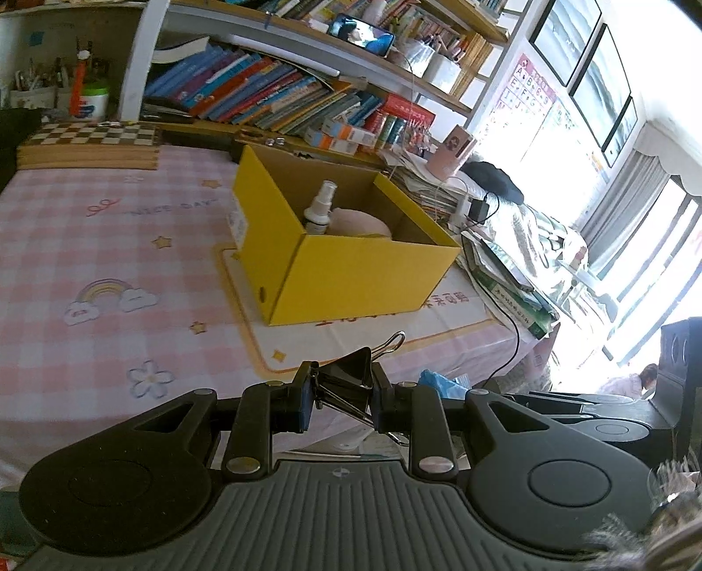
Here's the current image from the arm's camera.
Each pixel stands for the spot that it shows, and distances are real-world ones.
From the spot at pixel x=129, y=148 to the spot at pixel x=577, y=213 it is 135 inches.
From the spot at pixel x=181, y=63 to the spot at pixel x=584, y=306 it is 108 inches.
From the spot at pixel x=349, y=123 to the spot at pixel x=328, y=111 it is 3 inches.
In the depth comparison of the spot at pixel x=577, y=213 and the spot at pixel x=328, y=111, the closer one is the spot at pixel x=328, y=111.
